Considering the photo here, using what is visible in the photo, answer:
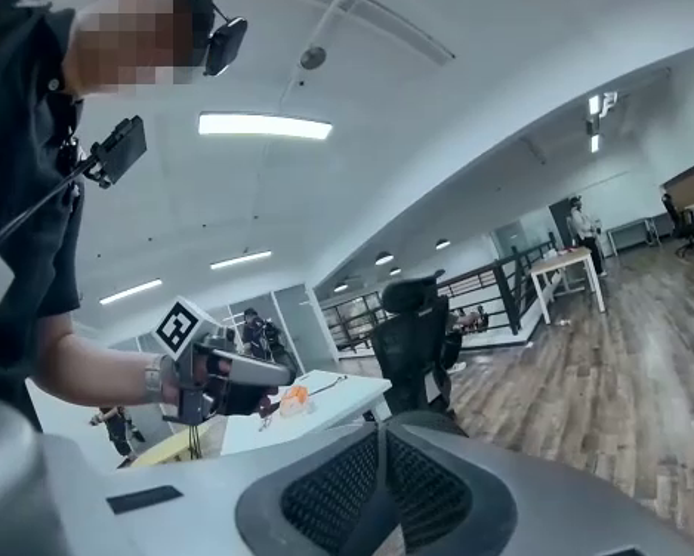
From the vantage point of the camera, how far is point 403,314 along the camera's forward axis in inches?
36.78

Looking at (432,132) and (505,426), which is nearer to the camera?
(505,426)

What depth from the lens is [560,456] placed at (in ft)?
1.83

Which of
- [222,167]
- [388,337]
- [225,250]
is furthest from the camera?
[225,250]

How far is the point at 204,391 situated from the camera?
0.25 metres

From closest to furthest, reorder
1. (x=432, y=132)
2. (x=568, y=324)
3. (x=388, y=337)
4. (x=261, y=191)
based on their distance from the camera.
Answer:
(x=388, y=337)
(x=568, y=324)
(x=432, y=132)
(x=261, y=191)

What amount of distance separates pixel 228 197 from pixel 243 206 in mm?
387

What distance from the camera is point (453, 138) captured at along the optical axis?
7.465ft

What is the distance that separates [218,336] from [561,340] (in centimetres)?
269.0

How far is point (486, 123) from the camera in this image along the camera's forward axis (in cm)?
190.5

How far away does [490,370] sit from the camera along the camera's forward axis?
1769 millimetres

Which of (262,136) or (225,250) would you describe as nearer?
(262,136)

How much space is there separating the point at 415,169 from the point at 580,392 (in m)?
3.00

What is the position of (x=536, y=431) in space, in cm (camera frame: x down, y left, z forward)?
(83.4, -105.1, 79.5)

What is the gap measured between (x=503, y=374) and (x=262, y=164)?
4052 mm

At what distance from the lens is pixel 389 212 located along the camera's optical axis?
3.36 m

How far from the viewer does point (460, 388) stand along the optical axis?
172.6 cm

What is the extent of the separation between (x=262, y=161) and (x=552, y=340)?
4.36 meters

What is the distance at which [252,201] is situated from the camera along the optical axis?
3.96 meters

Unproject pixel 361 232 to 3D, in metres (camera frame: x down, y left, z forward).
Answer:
(-0.813, -0.255, 4.027)

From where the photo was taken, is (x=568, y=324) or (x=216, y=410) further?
(x=568, y=324)

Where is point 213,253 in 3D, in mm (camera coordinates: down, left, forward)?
(-618, 3037, 4892)

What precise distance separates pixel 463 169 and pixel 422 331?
2.21 meters
